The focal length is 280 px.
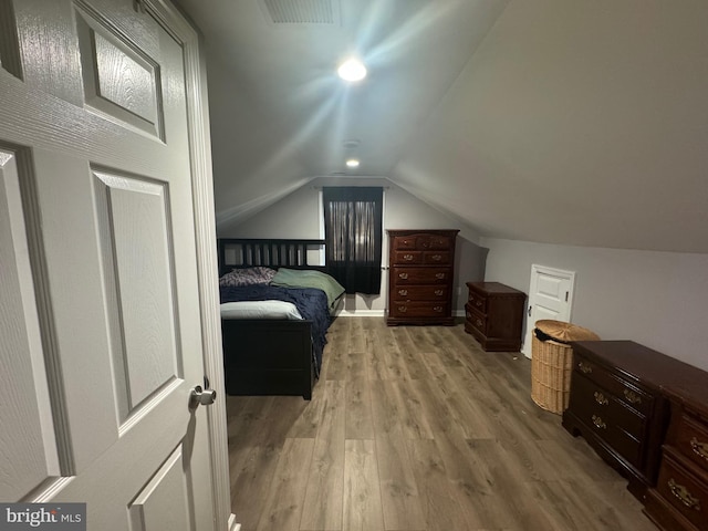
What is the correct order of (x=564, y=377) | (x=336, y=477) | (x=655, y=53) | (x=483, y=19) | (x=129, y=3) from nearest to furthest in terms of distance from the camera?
(x=129, y=3)
(x=655, y=53)
(x=483, y=19)
(x=336, y=477)
(x=564, y=377)

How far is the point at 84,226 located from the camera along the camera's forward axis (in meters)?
0.53

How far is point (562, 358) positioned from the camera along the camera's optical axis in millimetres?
2098

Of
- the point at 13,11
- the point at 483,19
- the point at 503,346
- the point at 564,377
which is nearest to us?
the point at 13,11

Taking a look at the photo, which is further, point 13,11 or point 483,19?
point 483,19

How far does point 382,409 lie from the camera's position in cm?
222

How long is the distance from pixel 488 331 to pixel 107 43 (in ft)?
11.9

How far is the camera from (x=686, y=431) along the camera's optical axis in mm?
1280

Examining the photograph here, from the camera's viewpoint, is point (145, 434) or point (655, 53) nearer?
point (145, 434)

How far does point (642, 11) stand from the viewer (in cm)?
77

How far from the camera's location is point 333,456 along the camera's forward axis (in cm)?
177

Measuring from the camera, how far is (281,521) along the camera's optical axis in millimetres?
1384

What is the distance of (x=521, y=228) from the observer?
2803 millimetres

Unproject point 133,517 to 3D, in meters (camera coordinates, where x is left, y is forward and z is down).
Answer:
(0.52, 0.66, 0.59)

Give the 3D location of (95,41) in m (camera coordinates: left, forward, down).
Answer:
(0.53, 0.57, -0.46)

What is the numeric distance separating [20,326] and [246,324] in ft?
6.58

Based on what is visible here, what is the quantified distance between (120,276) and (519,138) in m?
1.81

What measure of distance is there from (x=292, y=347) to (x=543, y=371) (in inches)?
79.8

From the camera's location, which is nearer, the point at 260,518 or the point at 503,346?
the point at 260,518

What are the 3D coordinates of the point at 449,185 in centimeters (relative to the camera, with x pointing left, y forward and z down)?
(-95, 278, -80)

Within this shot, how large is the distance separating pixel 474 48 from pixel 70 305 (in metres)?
1.56

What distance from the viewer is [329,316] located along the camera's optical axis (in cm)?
387

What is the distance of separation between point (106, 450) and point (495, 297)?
3440 mm
